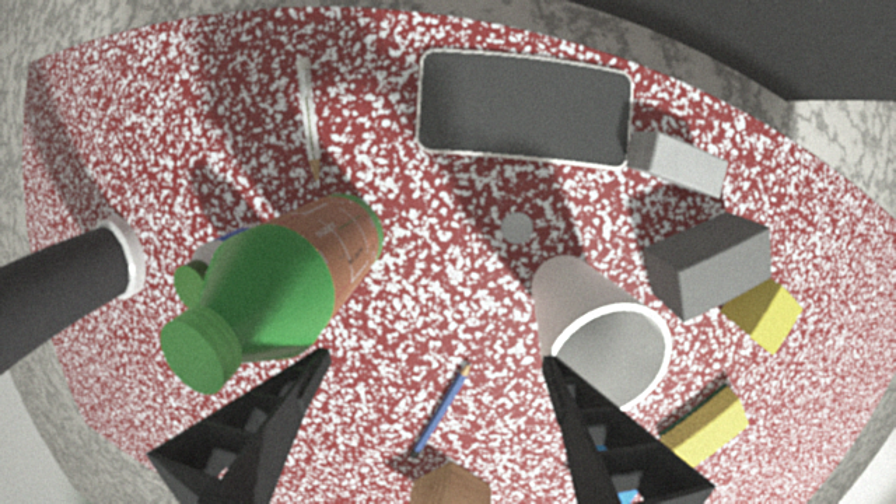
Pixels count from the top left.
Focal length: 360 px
Input: up or down in the cam view to aim at the coin @ <517, 227>
Output: up
Input: Sideways and up-down adjustment to point the claw at the phone @ <524, 108> (cm)? Positive means right and down.
Output: +5.3, -12.0
Input: Moving forward 4.4 centimeters along where it's aimed, does the hand stay short of the pencil @ <440, 410>?
Output: yes
Input: Given the gripper's current pointing direction, how far ahead of the fingertips is the block @ <676, 163> (cm)?
Output: 7.0
Input: Looking at this frame, how far are the fingertips from the bottle @ <273, 290> (cm)?
Output: 7.8
Input: Could you tell me how far to the left or right the block @ <676, 163> is from the fingers (cm)? Use signs: + is right.
Output: +15.0
Input: does the pencil @ <308, 115> fall within 10 centimeters of gripper tips
Output: no
Input: sideways move needed to align with the block @ <709, 263> (cm)? Count right as positive.
Output: +17.7
